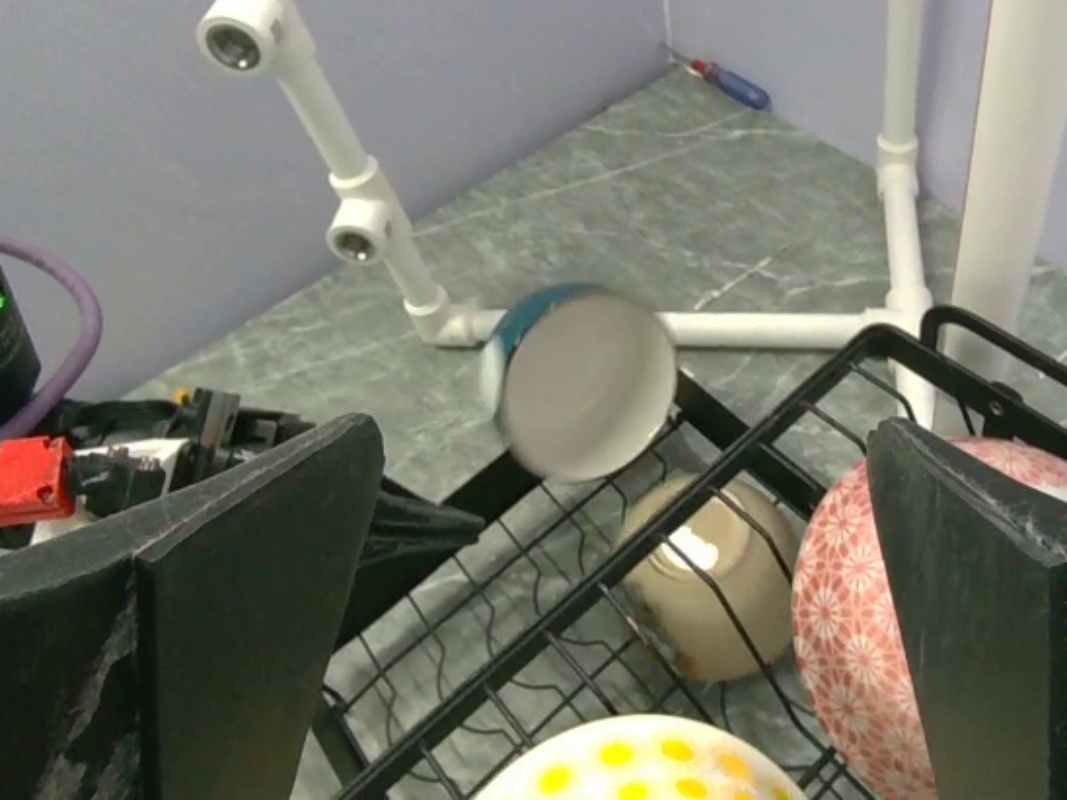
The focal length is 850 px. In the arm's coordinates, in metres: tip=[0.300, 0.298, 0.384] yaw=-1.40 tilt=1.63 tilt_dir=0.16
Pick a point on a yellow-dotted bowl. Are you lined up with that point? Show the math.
Yellow-dotted bowl: at (631, 756)
Spot straight below the gripper: below the picture
Offset right in the picture ≈ -0.017 m
Offset up in the picture ≈ -0.021 m (as if seen from straight overhead; perspective puts the point's pixel above the landing spot)
Picture right, in the arm's axes = (cos(yaw), sin(yaw)) = (cos(-1.40), sin(-1.40)) = (0.170, -0.985)
Picture up, in the arm's axes = (-sin(yaw), cos(yaw)) = (0.985, 0.170)
Move = offset right * picture right + offset up * picture up = -0.017 * (0.170, -0.985) + (-0.021) * (0.985, 0.170) = (-0.024, 0.013) m
Target = tip + move = (0.300, 0.298) + (-0.024, 0.013) = (0.276, 0.311) m
Distance to move = sqrt((-0.024)^2 + 0.013^2) = 0.027 m
Lined up (within 0.02 m)? 0.027 >= 0.02, so no
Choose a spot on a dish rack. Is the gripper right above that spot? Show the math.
Dish rack: at (437, 653)
Spot straight below the gripper: below the picture
Offset right in the picture ≈ -0.187 m
Offset up in the picture ≈ 0.122 m
Picture right, in the arm's axes = (cos(yaw), sin(yaw)) = (cos(-1.40), sin(-1.40)) = (0.170, -0.985)
Picture up, in the arm's axes = (-sin(yaw), cos(yaw)) = (0.985, 0.170)
Move = offset right * picture right + offset up * picture up = -0.187 * (0.170, -0.985) + 0.122 * (0.985, 0.170) = (0.088, 0.205) m
Target = tip + move = (0.300, 0.298) + (0.088, 0.205) = (0.388, 0.503) m
Distance to move = sqrt(0.088^2 + 0.205^2) = 0.223 m
Lined up (within 0.02 m)? 0.223 >= 0.02, so no
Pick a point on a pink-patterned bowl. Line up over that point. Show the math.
Pink-patterned bowl: at (849, 649)
Spot straight below the gripper: below the picture
Offset right in the picture ≈ 0.041 m
Offset up in the picture ≈ 0.004 m
Picture right, in the arm's axes = (cos(yaw), sin(yaw)) = (cos(-1.40), sin(-1.40)) = (0.170, -0.985)
Picture up, in the arm's axes = (-sin(yaw), cos(yaw)) = (0.985, 0.170)
Move = offset right * picture right + offset up * picture up = 0.041 * (0.170, -0.985) + 0.004 * (0.985, 0.170) = (0.011, -0.040) m
Target = tip + move = (0.300, 0.298) + (0.011, -0.040) = (0.311, 0.258) m
Distance to move = sqrt(0.011^2 + (-0.040)^2) = 0.041 m
Lined up already (within 0.02 m)? 0.041 >= 0.02, so no
